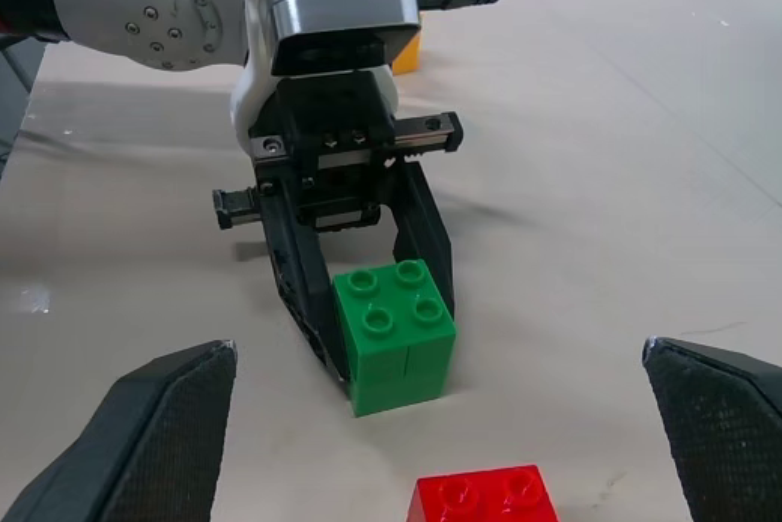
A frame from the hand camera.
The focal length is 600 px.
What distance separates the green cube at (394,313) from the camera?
6.9 inches from the camera.
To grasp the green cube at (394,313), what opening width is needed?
About 1.2 inches, judging by the image.
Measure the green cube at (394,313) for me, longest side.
1.8 inches, roughly.
